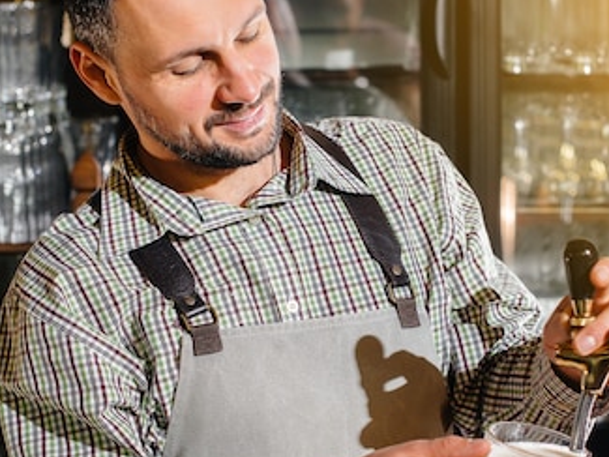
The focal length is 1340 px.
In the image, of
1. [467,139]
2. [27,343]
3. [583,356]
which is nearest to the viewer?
[583,356]

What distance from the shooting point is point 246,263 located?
66.5 inches

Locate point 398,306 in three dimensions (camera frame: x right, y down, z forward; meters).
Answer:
(0.12, 0.10, 1.71)

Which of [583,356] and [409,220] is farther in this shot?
[409,220]

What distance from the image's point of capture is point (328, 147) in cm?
182

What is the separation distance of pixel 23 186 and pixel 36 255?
4.11 feet

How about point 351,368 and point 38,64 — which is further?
point 38,64

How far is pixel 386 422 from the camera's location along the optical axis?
5.55 feet

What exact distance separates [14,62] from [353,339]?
1423mm

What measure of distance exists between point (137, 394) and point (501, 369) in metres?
0.47

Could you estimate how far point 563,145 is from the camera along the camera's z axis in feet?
9.77

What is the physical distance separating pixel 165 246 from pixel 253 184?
0.17 meters

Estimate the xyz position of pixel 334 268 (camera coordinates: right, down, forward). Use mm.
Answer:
(39, 52, 1729)

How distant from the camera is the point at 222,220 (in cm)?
169

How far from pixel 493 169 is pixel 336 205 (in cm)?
100

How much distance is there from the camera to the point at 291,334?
1.67m

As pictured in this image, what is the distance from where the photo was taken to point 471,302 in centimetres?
179

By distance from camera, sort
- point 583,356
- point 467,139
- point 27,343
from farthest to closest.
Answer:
point 467,139 > point 27,343 > point 583,356

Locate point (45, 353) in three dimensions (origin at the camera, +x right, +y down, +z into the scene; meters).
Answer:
(-0.30, 0.14, 1.56)

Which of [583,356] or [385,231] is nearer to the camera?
[583,356]

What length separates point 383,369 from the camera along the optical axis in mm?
1697

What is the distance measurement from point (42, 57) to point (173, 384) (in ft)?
4.60

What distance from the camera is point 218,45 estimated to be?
1.59 m
